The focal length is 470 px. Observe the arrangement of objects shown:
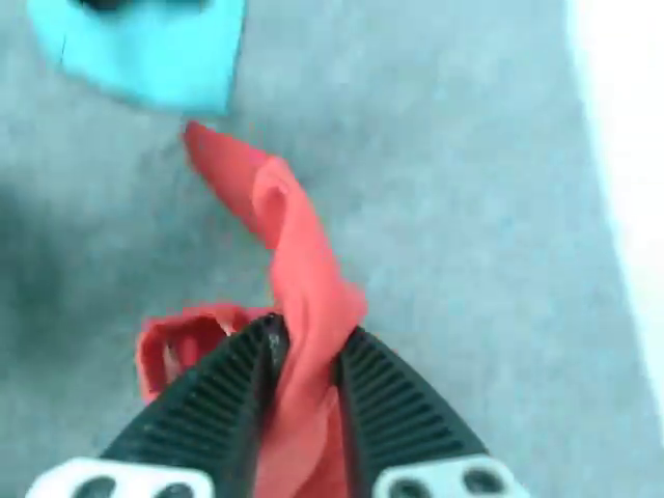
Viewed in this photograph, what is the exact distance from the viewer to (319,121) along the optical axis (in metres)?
0.34

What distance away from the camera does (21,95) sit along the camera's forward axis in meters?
0.27

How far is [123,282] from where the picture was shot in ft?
0.95

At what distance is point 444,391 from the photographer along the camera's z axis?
1.199ft

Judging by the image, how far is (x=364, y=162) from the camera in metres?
0.35

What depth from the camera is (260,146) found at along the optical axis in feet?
1.05

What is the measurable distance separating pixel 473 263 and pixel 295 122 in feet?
0.59

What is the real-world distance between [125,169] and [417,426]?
0.862ft

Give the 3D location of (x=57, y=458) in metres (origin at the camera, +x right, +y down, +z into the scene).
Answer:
(-0.166, 0.122, 0.274)

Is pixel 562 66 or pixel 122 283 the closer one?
pixel 122 283

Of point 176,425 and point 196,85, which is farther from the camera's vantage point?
point 196,85

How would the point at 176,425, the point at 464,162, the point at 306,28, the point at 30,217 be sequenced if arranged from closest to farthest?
the point at 176,425 → the point at 30,217 → the point at 306,28 → the point at 464,162

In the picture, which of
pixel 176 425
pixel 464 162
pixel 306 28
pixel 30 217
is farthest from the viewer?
pixel 464 162

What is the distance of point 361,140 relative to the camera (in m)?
0.35

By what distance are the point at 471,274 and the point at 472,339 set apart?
0.173 ft

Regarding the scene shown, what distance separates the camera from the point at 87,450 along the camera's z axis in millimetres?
279

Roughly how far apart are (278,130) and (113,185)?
0.368 ft

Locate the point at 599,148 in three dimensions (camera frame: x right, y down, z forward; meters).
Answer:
(0.238, -0.093, 0.434)

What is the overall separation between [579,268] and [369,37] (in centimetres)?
26.9

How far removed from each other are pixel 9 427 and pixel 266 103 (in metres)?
0.25

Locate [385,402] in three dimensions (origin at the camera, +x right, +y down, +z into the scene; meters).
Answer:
(0.009, 0.032, 0.098)

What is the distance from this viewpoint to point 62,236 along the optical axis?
278 mm
